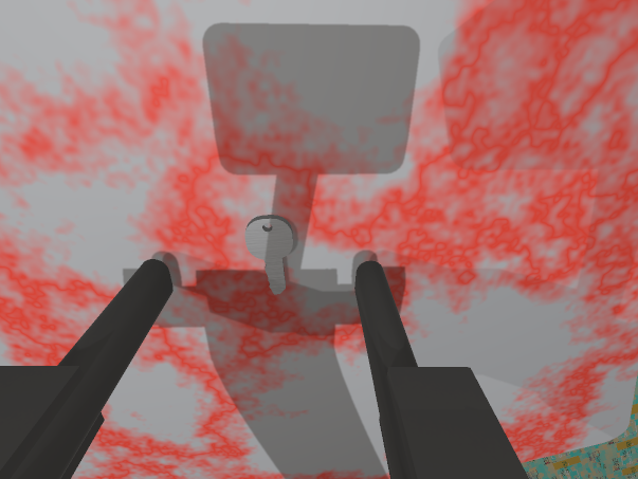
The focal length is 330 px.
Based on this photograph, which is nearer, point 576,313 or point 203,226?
point 203,226

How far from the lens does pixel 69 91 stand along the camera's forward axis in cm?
10.6

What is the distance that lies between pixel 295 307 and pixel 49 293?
0.365ft

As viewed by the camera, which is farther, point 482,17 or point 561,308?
point 561,308

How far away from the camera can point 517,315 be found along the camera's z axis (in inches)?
6.68

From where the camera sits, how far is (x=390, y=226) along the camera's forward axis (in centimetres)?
13.9

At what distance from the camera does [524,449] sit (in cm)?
23.7

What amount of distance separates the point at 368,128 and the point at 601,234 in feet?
0.39

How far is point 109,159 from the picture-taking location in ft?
0.39

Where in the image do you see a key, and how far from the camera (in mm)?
[271, 246], 136 mm

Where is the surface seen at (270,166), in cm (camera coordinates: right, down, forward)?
(-1.8, -2.7, 12.3)

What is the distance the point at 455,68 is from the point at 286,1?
5.9 cm

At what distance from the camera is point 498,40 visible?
0.352 feet

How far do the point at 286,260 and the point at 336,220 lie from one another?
1.15 inches

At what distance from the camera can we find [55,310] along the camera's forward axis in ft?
0.49

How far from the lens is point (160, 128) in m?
0.11

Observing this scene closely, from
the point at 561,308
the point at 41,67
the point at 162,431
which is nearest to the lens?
the point at 41,67

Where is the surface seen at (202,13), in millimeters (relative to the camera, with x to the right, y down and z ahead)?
(-35, -68, 98)
